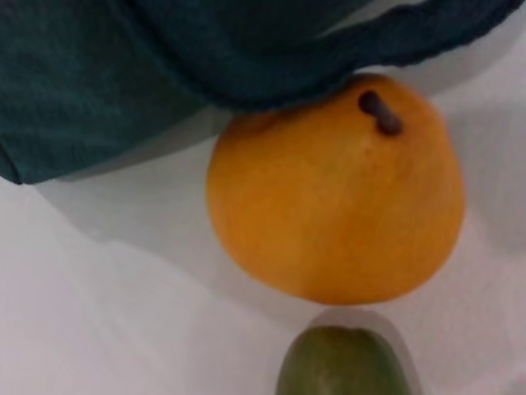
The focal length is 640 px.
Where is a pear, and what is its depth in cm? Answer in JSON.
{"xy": [335, 193], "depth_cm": 17.2}
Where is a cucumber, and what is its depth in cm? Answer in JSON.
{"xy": [342, 378], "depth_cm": 17.6}
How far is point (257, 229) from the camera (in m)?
0.185
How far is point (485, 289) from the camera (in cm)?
20.5
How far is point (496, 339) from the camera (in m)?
0.201
